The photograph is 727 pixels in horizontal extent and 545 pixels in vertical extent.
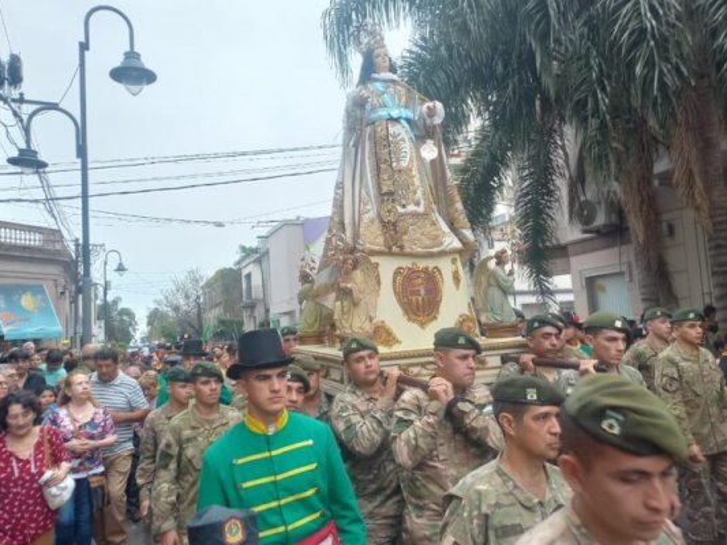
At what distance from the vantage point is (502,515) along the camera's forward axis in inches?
95.6

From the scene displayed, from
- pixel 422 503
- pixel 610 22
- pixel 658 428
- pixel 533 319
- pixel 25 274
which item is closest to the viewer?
pixel 658 428

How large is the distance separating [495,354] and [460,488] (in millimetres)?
4227

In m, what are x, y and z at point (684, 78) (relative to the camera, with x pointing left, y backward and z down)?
(-4.37, -8.91, -2.65)

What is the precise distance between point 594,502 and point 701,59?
956 centimetres

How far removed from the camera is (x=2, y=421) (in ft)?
14.9

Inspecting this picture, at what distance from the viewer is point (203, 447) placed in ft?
14.2

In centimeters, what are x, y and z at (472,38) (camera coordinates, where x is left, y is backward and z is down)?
(-176, -1051, -376)

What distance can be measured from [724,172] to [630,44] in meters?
5.10

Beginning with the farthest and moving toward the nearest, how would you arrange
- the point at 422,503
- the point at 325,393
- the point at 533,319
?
the point at 325,393 → the point at 533,319 → the point at 422,503

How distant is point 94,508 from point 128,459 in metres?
0.60

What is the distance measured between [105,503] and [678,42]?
8745 mm

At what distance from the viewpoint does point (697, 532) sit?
502 centimetres

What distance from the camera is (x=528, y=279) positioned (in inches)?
545

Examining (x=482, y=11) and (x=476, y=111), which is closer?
(x=482, y=11)

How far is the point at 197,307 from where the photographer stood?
51.0 metres

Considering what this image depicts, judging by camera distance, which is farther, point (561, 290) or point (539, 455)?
point (561, 290)

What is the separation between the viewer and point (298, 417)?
3.08 meters

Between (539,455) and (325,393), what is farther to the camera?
(325,393)

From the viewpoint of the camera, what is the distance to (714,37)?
29.9 feet

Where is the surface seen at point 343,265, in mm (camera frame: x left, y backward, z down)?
(224, -7164, -82)

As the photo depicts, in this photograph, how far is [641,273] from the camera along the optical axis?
1148 cm

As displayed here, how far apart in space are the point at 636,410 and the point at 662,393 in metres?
4.25
